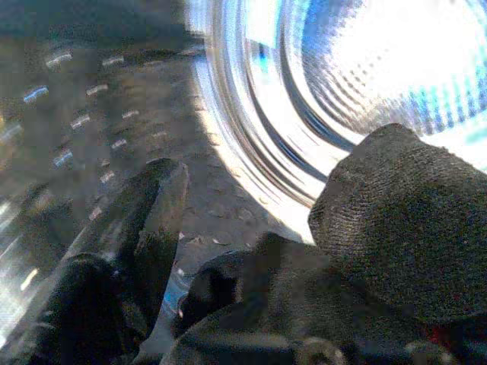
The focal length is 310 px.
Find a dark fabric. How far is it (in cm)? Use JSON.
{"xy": [398, 218], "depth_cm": 7.0}
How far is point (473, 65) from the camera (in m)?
0.384
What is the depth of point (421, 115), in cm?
42.4
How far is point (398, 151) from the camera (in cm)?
7.9
